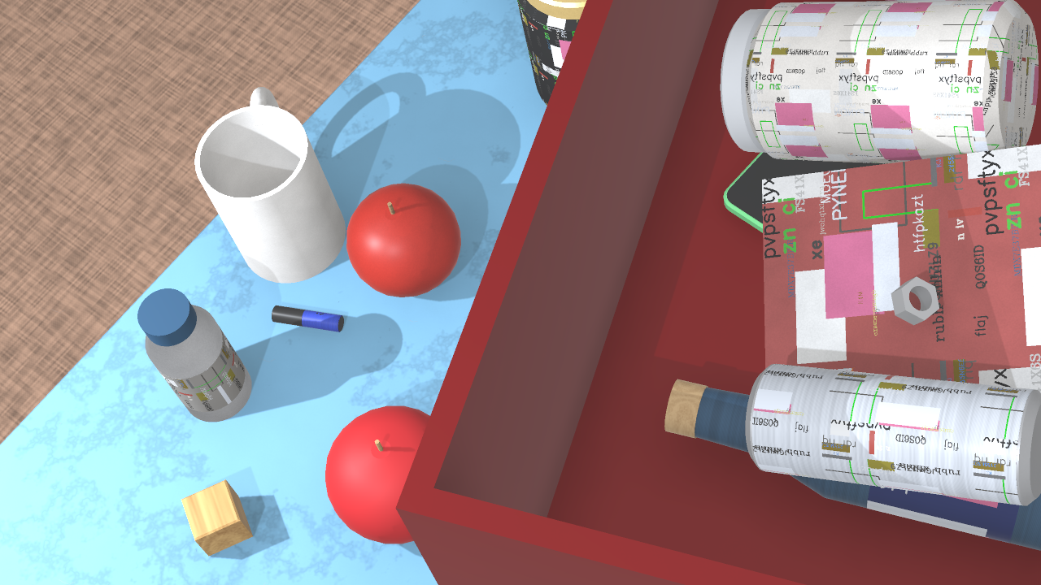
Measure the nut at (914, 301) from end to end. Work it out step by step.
True span ≈ 2.4 cm
Opposite edges: (895, 315), (934, 287)
Apparent span = √((934 − 895)² + (315 − 287)²) = 48 px
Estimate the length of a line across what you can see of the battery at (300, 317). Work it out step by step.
True span ≈ 4.6 cm
Opposite edges: (271, 313), (343, 324)
Apparent span = √((343 − 271)² + (324 − 313)²) = 73 px
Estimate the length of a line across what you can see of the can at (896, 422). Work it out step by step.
True span ≈ 5.2 cm
Opposite edges: (889, 488), (901, 376)
Apparent span = √((901 − 889)² + (488 − 376)²) = 113 px
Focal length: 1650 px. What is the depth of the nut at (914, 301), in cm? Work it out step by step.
Depth = focal length × true span / apparent span = 1650 × 2.4 / 48 = 82.5 cm
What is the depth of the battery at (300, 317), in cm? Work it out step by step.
Depth = focal length × true span / apparent span = 1650 × 4.6 / 73 = 104.0 cm
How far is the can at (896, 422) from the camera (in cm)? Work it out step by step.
Depth = focal length × true span / apparent span = 1650 × 5.2 / 113 = 75.9 cm
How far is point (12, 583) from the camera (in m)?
0.962
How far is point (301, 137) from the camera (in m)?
0.986
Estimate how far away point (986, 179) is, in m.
0.821
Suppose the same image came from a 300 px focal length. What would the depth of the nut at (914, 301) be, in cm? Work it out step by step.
Depth = focal length × true span / apparent span = 300 × 2.4 / 48 = 15.0 cm
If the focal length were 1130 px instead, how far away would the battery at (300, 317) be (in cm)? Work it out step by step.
Depth = focal length × true span / apparent span = 1130 × 4.6 / 73 = 71.2 cm
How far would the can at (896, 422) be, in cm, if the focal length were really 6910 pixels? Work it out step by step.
Depth = focal length × true span / apparent span = 6910 × 5.2 / 113 = 318.0 cm
